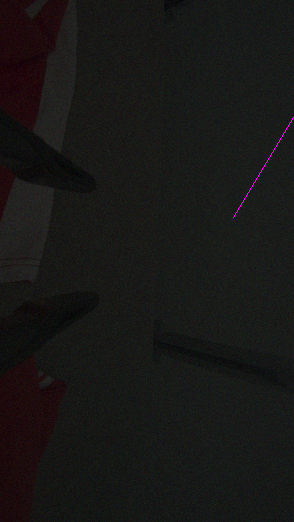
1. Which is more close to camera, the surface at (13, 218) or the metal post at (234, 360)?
When the surface at (13, 218) and the metal post at (234, 360) are compared by distance to the camera, the closer is the surface at (13, 218).
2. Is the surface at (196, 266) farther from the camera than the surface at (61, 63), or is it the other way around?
Depth comparison of the surface at (196, 266) and the surface at (61, 63): the farther is the surface at (196, 266).
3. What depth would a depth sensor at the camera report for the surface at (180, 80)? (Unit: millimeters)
The camera is separated from the surface at (180, 80) by 697 mm.
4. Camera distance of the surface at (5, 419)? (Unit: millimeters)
The distance between the lens and the surface at (5, 419) is 145 mm.
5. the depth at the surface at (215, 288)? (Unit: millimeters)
The distance between the lens and the surface at (215, 288) is 621 mm.
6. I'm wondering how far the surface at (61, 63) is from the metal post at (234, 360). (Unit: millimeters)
The real-world distance between the metal post at (234, 360) and the surface at (61, 63) is approximately 618 mm.
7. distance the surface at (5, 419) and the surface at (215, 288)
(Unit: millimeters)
In the real scene, the surface at (5, 419) and the surface at (215, 288) are separated by 535 mm, point to point.
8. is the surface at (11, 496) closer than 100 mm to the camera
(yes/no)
no
